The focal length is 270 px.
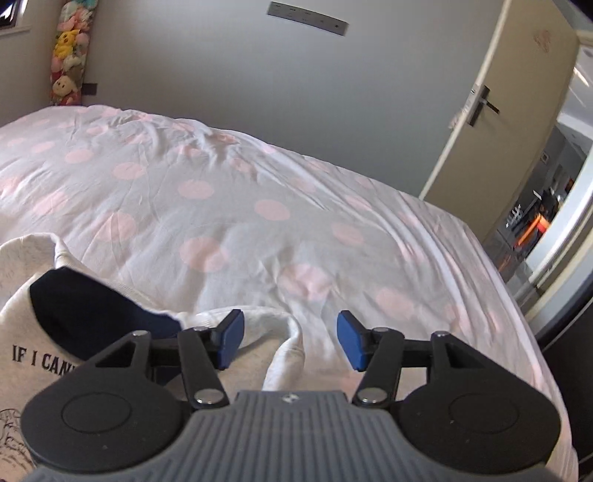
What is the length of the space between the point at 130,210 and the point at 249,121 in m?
1.250

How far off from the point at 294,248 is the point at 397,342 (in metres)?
0.368

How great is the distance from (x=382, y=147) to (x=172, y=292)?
148.0 centimetres

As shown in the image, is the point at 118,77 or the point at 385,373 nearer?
the point at 385,373

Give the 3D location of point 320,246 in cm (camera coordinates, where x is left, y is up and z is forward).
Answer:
(-4.9, 0.8, 47.8)

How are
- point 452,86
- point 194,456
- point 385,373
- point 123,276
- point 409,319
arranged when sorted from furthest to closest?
point 452,86 > point 409,319 > point 123,276 > point 385,373 > point 194,456

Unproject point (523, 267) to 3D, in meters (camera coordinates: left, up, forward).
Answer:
(-2.402, -0.172, 2.125)

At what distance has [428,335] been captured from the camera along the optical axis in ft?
1.262

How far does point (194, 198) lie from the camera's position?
0.475 meters

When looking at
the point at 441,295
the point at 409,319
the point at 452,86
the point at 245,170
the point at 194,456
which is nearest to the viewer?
the point at 194,456

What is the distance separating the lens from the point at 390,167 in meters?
1.529

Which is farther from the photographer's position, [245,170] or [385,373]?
[245,170]

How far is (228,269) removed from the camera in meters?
0.374

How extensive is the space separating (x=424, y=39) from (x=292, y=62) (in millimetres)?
759

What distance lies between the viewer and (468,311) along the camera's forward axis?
0.463 meters

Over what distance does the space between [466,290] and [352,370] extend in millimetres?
382

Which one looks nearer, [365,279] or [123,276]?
[123,276]

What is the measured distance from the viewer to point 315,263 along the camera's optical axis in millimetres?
437

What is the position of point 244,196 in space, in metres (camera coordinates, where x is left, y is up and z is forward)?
(0.090, 0.105, 0.529)

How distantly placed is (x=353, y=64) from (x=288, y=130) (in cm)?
53.2

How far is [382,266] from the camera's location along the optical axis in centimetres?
48.7

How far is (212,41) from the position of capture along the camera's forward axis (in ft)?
3.891

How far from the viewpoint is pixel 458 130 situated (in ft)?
3.992
